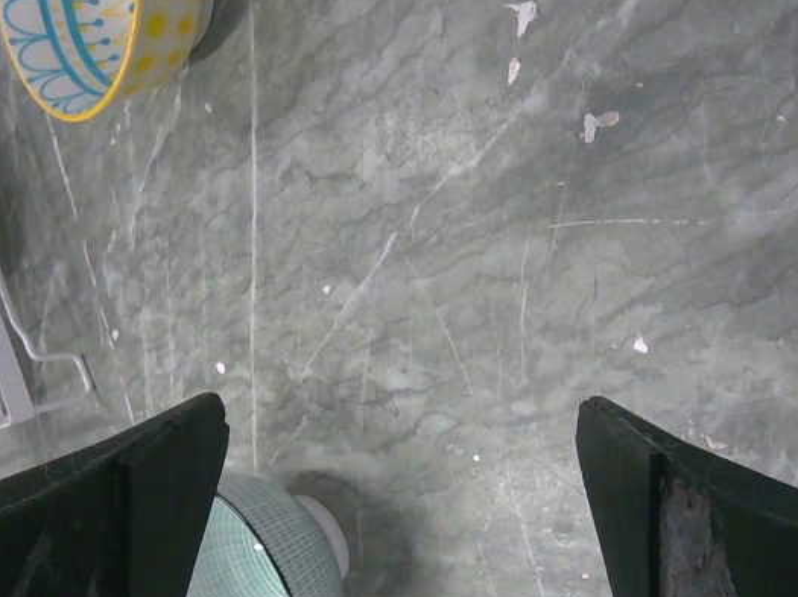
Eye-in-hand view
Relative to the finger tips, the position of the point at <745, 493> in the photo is lower.
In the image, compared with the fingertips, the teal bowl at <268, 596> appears lower.
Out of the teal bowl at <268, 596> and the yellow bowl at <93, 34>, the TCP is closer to the teal bowl.
